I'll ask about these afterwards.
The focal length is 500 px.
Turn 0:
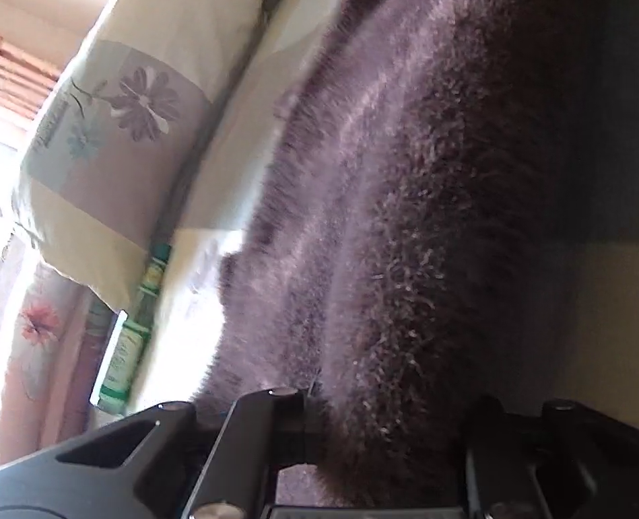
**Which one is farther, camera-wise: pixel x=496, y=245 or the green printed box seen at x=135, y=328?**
Farther: the green printed box seen at x=135, y=328

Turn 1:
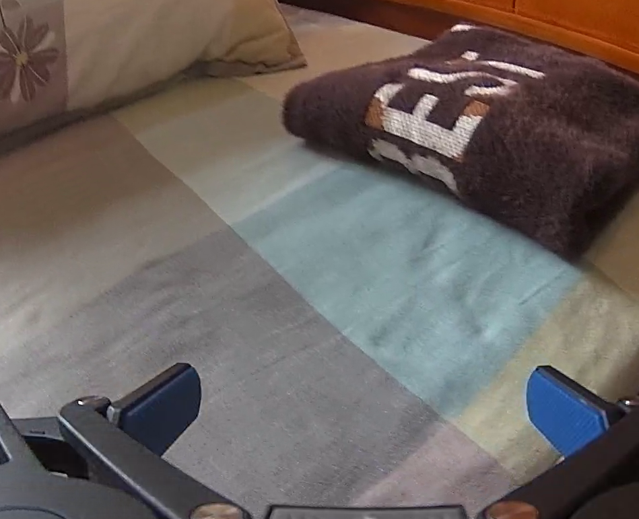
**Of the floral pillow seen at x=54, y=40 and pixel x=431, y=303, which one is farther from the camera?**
The more distant is the floral pillow seen at x=54, y=40.

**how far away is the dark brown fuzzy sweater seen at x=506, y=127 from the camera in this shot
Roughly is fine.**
Estimated at 342 mm.

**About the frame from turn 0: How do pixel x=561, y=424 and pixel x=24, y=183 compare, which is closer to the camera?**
It looks like pixel x=561, y=424 is nearer.

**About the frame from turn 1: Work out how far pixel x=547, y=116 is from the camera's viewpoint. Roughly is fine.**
Depth: 350 mm.

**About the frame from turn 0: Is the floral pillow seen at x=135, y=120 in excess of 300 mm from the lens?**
Yep

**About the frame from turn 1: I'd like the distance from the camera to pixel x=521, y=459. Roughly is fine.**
Depth: 241 mm.

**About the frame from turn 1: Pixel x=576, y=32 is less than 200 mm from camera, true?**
Nope

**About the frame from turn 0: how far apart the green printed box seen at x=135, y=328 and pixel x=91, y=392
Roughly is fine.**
345 mm

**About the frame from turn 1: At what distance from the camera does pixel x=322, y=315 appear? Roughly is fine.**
Looks like 335 mm.

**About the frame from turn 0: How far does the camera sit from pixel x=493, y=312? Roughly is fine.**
The camera is 97 mm from pixel x=493, y=312.

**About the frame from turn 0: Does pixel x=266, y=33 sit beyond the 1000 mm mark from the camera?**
Nope

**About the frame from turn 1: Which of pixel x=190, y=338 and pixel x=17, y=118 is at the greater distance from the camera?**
Farther: pixel x=17, y=118

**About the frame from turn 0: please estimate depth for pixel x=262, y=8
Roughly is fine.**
About 697 mm.

